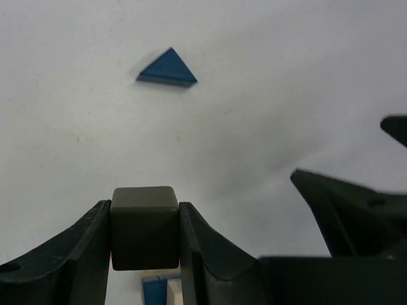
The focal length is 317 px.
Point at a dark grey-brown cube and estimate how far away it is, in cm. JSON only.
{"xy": [144, 228], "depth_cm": 13.2}
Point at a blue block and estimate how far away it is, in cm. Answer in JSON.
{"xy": [155, 293], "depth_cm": 30.9}
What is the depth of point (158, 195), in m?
0.144
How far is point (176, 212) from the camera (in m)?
0.131
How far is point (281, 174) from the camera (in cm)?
36.2
